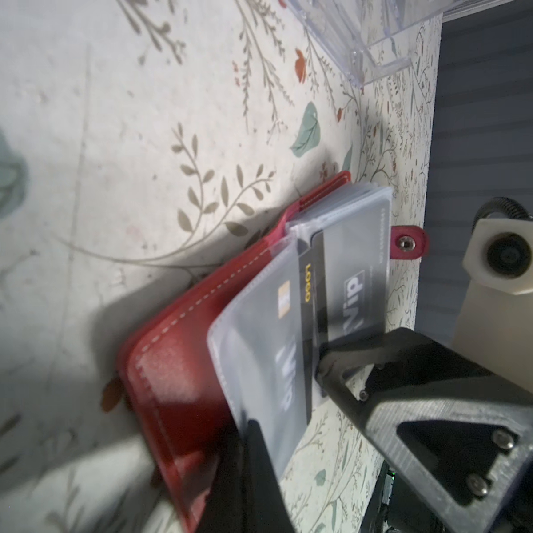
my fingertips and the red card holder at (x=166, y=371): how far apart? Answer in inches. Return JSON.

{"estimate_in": 1.5}

